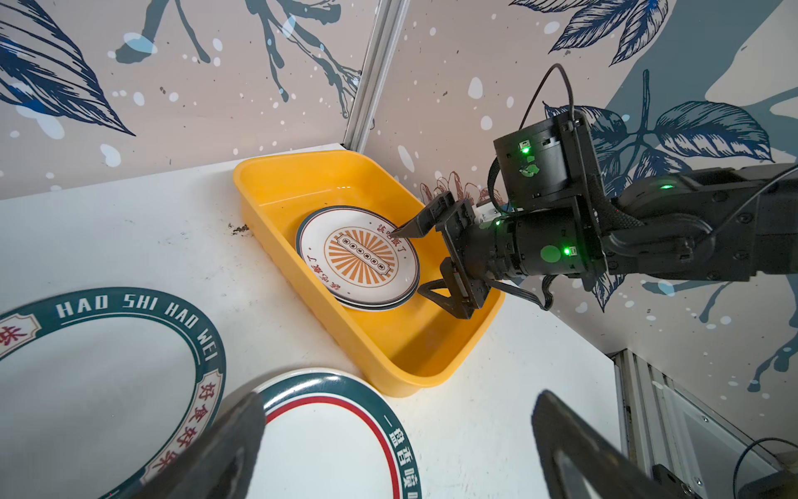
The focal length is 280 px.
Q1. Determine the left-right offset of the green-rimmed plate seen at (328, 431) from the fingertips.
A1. left: 6.1 cm

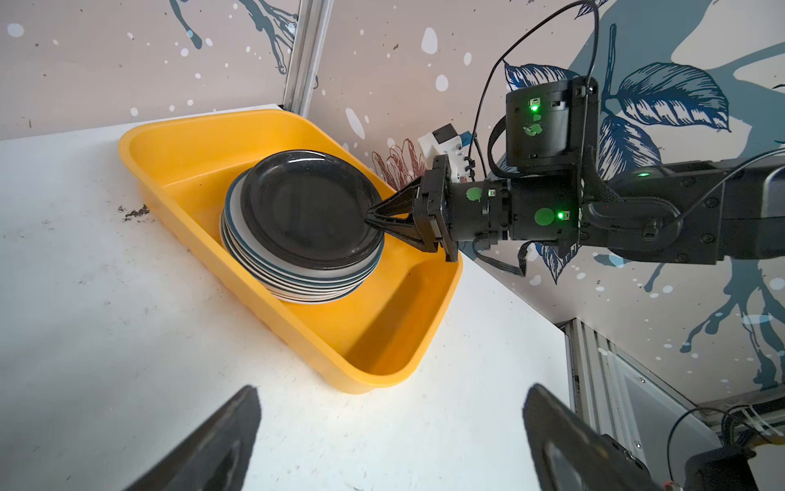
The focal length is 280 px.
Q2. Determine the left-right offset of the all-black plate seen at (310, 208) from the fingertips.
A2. left: 9.1 cm

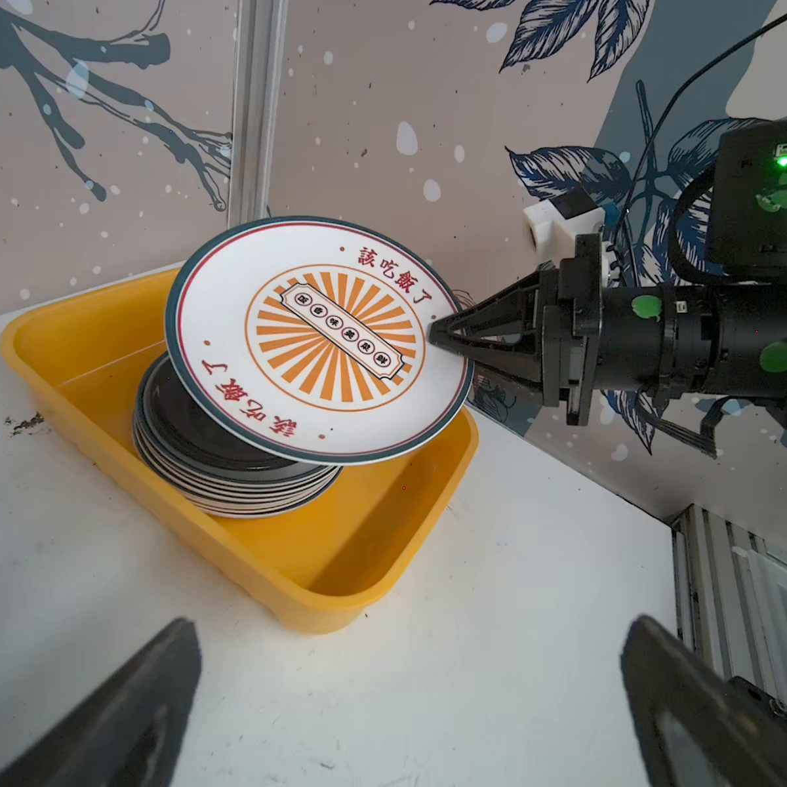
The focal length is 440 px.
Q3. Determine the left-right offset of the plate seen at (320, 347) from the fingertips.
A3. left: 5.1 cm

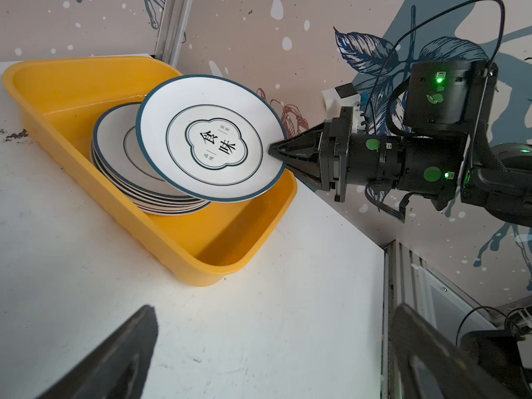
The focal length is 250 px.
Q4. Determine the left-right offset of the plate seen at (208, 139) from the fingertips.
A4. left: 7.6 cm

